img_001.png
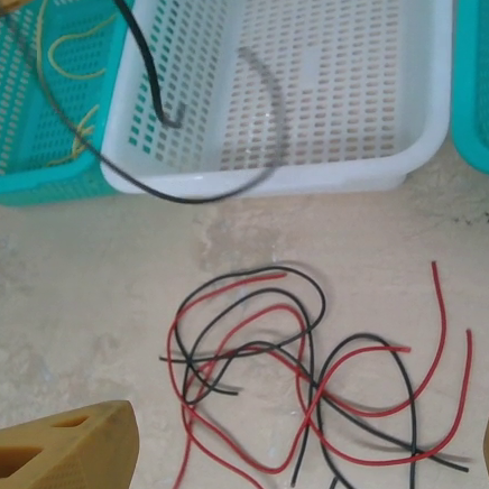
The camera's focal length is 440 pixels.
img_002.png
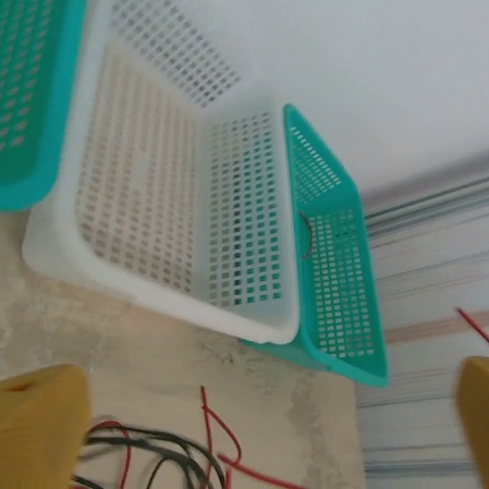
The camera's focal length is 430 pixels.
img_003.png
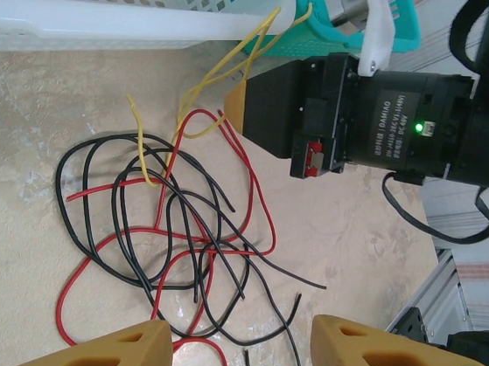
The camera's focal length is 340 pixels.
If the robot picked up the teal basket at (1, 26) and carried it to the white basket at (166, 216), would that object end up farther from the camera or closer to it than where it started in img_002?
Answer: farther
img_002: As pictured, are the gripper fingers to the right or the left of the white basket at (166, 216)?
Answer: right
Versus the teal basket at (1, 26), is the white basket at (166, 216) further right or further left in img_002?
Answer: right
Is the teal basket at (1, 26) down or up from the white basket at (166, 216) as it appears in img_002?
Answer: up
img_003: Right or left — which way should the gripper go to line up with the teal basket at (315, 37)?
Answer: right
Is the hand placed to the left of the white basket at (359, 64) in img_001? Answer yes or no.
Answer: yes
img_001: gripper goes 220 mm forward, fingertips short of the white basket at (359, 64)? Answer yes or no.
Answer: yes
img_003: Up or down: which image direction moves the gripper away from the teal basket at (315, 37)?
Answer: down
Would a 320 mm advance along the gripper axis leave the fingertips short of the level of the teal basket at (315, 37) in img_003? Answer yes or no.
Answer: no
